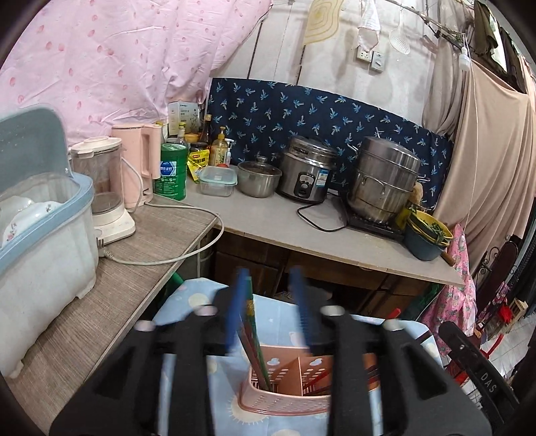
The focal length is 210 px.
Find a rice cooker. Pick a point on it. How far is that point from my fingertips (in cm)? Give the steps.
Where the fingertips would meet: at (268, 271), depth: about 13.1 cm
Rice cooker: at (308, 164), depth: about 79.7 cm
Ahead = object depth - fingertip depth = 79.7 - 13.1 = 66.6 cm
Right of the fingertips: about 15.7 cm
Down from the fingertips: about -24.8 cm
Straight-line distance = sqrt(ahead^2 + right^2 + down^2) = sqrt(66.6^2 + 15.7^2 + (-24.8)^2) = 72.8 cm
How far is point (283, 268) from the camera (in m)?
0.774
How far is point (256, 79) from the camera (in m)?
0.922
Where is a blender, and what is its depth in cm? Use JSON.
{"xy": [97, 158], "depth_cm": 31.3}
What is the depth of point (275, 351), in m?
0.204
